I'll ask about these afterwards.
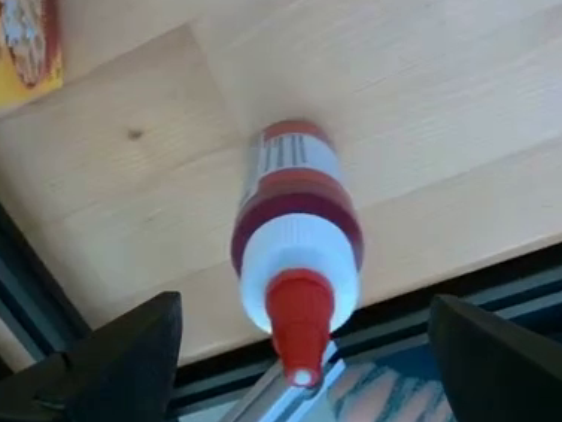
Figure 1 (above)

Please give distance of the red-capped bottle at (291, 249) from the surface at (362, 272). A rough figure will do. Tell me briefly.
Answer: 12 cm or so.
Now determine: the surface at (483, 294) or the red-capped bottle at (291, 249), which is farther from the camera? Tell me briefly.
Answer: The surface at (483, 294) sits farther back.
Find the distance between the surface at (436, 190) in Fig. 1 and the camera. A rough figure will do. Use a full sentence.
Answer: The camera is 20 cm from the surface at (436, 190) in Fig. 1.
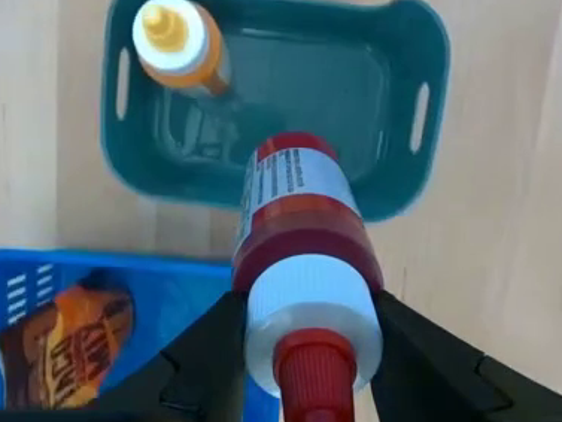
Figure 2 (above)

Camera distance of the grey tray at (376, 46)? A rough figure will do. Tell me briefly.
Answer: That's 27 cm.
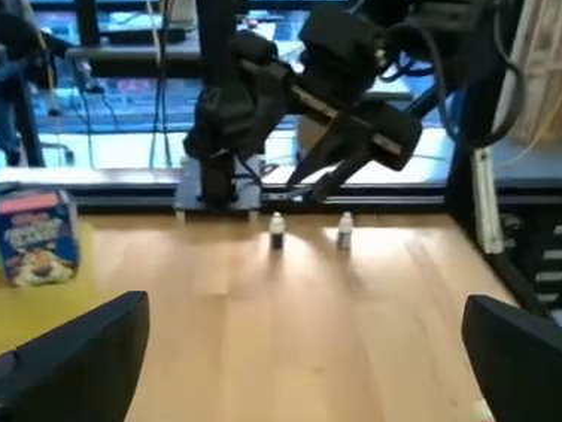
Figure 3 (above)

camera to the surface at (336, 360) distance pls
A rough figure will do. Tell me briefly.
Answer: Roughly 47 cm from the viewpoint.
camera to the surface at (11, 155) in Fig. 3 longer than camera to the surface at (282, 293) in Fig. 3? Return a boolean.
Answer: True
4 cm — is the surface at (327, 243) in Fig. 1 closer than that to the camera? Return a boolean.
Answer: False
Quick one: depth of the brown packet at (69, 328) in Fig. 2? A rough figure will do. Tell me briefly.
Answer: The depth is 22 cm.
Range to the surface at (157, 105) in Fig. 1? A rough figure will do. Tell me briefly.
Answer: Roughly 18 cm.
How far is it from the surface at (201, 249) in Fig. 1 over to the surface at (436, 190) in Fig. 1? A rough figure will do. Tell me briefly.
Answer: ~10 cm
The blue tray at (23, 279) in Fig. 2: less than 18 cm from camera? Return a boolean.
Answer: False
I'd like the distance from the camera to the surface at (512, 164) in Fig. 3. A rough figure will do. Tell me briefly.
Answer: Maybe 313 cm.
